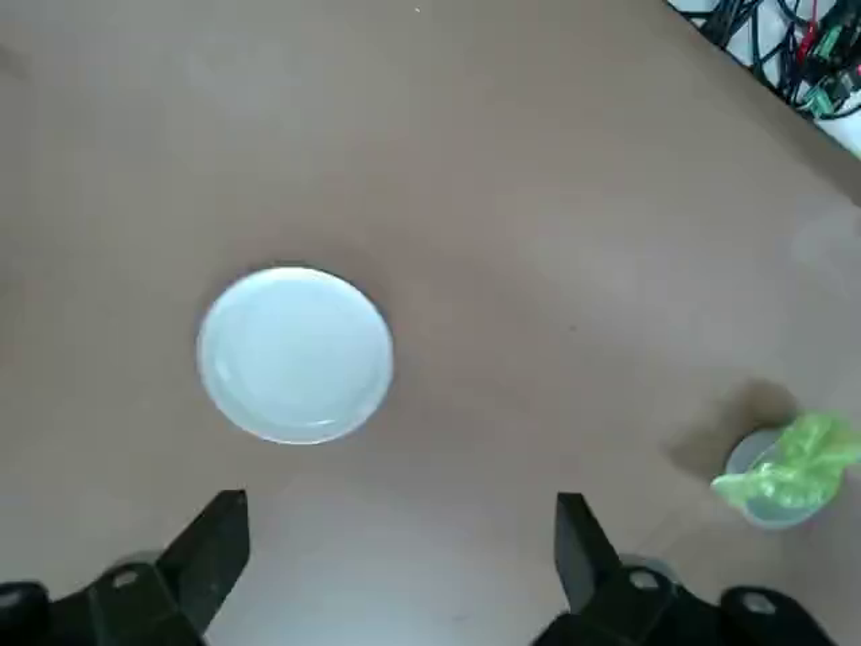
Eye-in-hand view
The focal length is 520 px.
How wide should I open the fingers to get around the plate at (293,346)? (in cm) 19.0 centimeters
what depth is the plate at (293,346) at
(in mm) 526 millimeters
